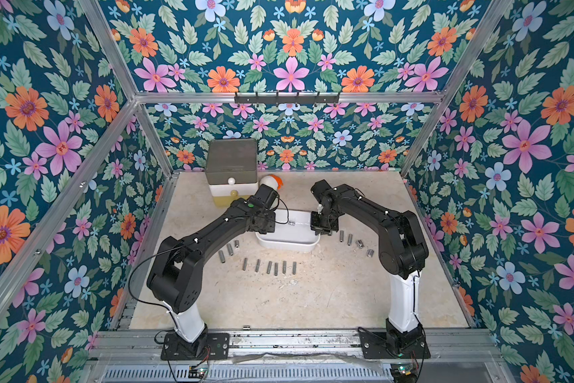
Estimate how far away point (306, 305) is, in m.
0.833
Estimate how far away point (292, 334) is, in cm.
78.3
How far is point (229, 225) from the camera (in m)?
0.574
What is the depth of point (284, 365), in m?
0.721
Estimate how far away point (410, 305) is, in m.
0.608
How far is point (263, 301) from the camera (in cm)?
84.1
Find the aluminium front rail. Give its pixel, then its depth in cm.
(302, 356), 73.5 cm
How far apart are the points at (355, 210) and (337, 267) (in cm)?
34.6
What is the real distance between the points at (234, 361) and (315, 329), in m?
0.269
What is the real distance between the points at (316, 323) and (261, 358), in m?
0.202
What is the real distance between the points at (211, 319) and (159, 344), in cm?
16.3
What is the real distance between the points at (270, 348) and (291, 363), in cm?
7.6
